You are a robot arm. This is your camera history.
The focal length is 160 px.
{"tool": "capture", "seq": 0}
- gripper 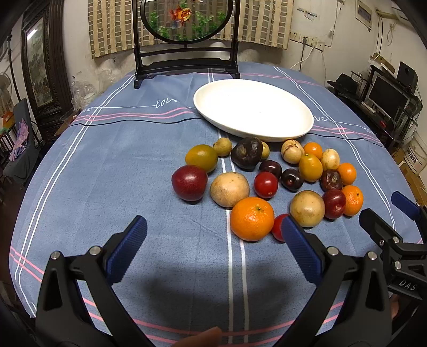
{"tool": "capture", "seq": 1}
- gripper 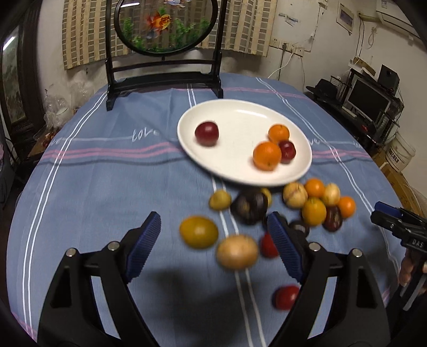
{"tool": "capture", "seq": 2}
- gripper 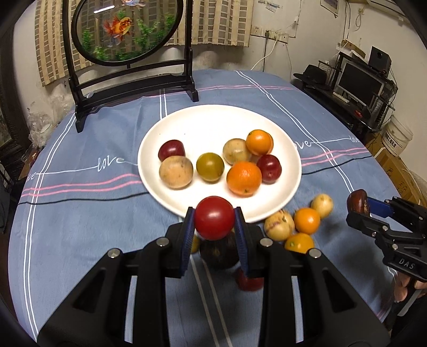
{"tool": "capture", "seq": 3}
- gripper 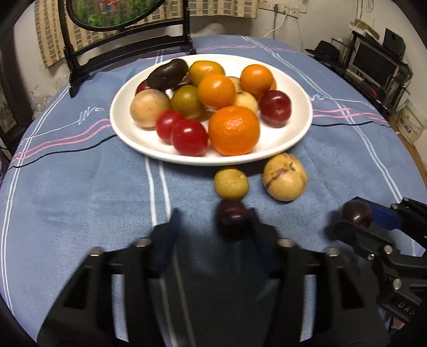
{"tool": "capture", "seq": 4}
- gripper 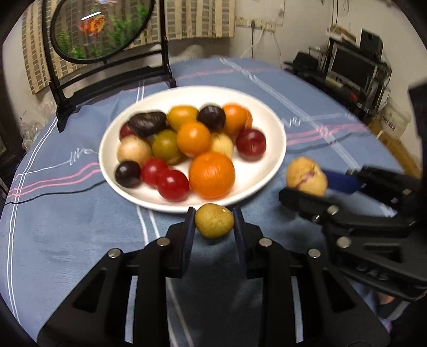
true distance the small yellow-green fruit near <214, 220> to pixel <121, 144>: 14.1 cm
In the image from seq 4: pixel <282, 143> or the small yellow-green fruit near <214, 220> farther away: pixel <282, 143>
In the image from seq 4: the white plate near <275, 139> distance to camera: 20.7 cm
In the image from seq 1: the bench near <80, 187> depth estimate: 19.6 cm
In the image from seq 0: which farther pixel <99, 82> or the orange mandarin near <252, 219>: pixel <99, 82>
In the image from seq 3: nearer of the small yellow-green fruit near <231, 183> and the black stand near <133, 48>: the small yellow-green fruit
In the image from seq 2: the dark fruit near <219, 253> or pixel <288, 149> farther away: pixel <288, 149>
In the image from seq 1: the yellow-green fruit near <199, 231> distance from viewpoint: 15.5 cm
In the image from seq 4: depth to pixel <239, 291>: 11.2 cm
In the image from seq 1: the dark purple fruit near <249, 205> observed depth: 18.8 cm
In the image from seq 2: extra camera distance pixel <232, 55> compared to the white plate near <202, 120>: 62.4 cm
